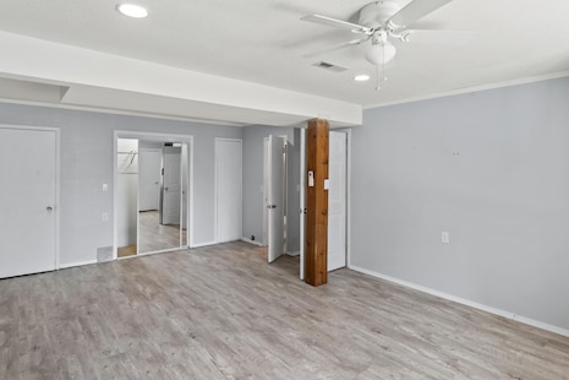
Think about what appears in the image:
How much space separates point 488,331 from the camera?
3188mm

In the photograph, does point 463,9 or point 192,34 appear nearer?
point 463,9

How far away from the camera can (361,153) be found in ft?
15.9

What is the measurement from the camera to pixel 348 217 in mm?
5088

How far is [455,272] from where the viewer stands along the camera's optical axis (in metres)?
3.86

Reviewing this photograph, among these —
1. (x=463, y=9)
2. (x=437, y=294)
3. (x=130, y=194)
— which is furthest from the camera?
(x=130, y=194)

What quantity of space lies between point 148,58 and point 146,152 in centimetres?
726

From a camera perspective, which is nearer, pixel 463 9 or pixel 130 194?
pixel 463 9

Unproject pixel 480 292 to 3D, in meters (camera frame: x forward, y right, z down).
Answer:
(3.66, 2.13, 1.10)

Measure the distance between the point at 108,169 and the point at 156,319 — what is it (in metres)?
2.80

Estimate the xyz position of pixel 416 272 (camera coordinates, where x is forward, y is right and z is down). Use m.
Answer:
(4.24, 1.66, 1.02)

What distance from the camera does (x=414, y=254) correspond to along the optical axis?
168 inches

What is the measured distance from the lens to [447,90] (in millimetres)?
3753

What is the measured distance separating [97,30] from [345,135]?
3489 millimetres

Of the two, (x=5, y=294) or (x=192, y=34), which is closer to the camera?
(x=192, y=34)

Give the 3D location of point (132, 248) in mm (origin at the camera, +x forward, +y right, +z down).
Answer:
(6258, -2718, 1030)

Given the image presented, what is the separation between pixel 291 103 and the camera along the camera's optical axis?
399cm

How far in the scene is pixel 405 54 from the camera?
2633 mm

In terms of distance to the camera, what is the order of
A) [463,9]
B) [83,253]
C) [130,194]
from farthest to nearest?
[130,194] → [83,253] → [463,9]

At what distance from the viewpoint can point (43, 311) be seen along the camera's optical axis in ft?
11.9

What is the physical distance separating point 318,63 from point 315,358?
2444 millimetres

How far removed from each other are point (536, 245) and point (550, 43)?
191 centimetres

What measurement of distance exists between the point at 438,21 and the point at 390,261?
3.24 m
